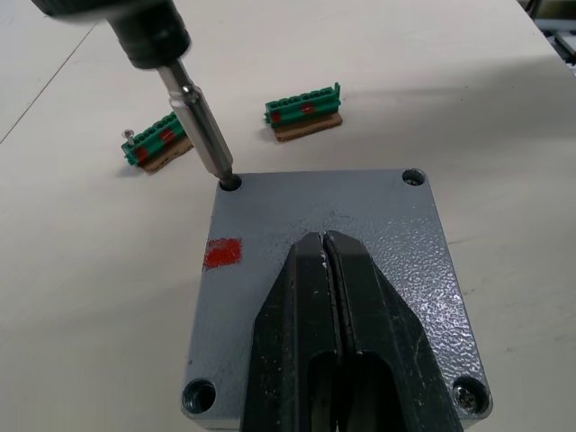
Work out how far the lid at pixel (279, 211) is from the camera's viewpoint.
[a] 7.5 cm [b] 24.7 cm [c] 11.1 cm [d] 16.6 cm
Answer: [c]
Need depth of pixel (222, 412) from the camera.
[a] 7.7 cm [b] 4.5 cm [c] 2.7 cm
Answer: [a]
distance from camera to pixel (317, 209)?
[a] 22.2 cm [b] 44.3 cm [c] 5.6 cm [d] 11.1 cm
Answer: [d]
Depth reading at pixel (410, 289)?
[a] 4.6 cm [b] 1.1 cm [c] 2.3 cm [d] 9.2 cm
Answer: [d]
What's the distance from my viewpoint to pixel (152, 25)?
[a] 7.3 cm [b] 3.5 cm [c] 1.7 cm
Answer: [a]
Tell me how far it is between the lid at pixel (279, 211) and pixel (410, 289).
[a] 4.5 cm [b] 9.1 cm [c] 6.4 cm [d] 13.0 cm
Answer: [a]
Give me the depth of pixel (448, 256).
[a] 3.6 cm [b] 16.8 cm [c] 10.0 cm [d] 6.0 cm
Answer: [c]
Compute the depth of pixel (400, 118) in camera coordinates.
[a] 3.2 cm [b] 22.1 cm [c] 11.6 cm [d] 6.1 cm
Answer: [b]
